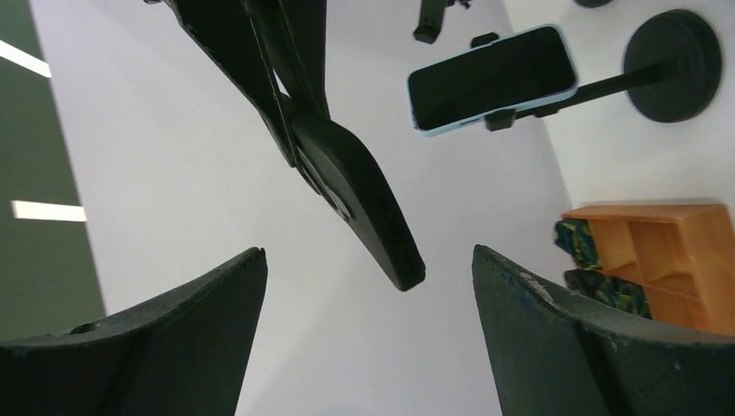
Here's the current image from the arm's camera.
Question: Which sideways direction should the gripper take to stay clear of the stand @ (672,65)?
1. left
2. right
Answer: 1

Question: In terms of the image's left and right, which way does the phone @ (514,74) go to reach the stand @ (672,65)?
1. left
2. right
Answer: 2

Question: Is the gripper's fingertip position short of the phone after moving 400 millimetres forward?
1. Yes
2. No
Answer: 2

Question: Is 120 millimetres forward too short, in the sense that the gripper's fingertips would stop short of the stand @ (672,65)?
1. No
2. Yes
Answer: 2

